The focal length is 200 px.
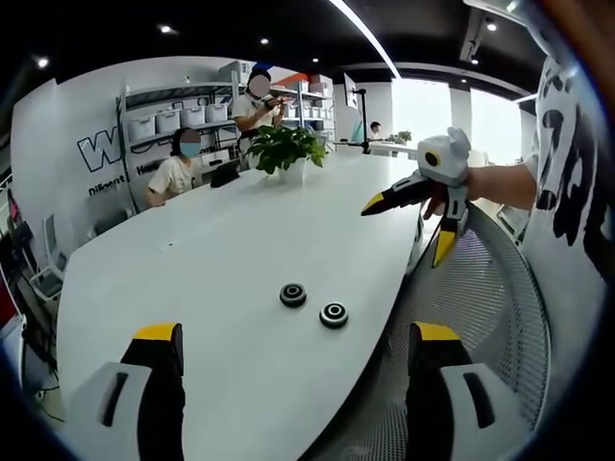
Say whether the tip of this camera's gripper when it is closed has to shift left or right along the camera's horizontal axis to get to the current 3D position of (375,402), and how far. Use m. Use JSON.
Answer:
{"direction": "right", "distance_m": 0.082}

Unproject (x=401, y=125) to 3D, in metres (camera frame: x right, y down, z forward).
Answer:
(2.337, -2.664, 4.042)

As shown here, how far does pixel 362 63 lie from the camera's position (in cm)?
340.7

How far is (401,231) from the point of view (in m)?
0.508

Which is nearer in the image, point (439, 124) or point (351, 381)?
point (351, 381)

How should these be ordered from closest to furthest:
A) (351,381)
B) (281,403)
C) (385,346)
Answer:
(281,403), (351,381), (385,346)

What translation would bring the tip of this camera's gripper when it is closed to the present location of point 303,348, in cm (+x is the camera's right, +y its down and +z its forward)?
(-0.6, 10.1, 13.9)

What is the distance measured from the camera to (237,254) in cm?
46.9

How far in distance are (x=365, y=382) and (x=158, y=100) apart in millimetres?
3019

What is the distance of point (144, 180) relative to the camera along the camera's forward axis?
1.782 m

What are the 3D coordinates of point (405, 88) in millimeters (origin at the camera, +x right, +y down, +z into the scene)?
(2490, -3605, 3608)

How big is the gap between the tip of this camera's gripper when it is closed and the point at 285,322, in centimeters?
20.0

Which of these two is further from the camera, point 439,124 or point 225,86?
point 439,124

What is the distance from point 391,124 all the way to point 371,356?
17.295 feet

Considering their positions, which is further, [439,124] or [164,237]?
[439,124]

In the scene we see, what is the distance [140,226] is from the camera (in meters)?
0.709

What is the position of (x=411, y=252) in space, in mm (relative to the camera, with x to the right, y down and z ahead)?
(257, 42, 444)

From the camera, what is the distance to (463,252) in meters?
0.235

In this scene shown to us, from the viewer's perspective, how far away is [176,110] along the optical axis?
1.560m

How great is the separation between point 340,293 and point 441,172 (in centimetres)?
25.7

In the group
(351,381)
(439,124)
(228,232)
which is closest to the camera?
(351,381)

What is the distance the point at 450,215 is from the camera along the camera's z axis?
0.749 ft

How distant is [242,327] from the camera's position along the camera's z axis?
0.288 meters

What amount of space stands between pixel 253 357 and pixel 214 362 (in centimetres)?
6.0

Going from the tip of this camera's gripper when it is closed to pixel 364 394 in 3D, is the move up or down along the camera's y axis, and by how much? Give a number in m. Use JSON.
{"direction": "down", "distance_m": 0.143}

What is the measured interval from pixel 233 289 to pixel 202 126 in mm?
2275

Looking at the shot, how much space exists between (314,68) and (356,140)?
3.291 metres
